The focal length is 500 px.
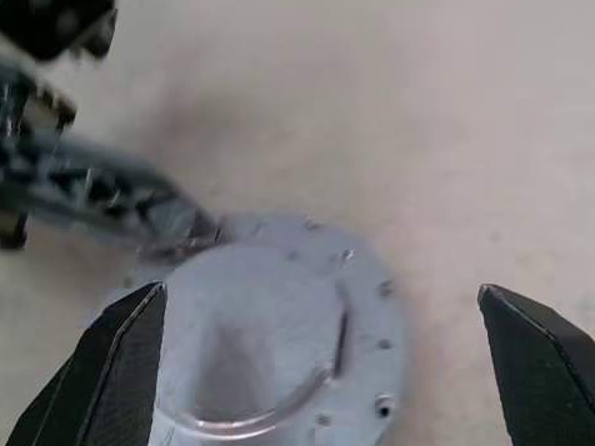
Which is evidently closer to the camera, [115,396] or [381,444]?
[115,396]

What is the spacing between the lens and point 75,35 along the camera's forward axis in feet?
0.527

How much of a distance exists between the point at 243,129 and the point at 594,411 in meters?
0.198

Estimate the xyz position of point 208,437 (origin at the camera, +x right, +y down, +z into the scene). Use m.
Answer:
(-0.023, 0.055, 0.123)

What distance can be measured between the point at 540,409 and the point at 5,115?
0.504 feet

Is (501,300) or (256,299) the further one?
(256,299)

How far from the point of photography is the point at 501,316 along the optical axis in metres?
0.096

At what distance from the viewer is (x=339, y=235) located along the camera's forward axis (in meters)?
0.158

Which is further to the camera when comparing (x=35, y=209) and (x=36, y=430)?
(x=35, y=209)

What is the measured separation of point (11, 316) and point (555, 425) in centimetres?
17.5

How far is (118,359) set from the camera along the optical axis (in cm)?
7.2

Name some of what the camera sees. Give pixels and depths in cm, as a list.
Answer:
- grey metal disc (263, 366): 12.9 cm

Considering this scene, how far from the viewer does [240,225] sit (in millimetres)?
161

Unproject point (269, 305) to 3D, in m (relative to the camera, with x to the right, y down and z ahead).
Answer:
(-0.008, 0.023, 0.138)

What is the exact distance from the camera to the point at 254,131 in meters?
0.238

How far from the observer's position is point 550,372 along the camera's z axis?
0.255 ft

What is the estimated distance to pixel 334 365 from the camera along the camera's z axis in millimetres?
129

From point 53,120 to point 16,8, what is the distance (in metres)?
0.036
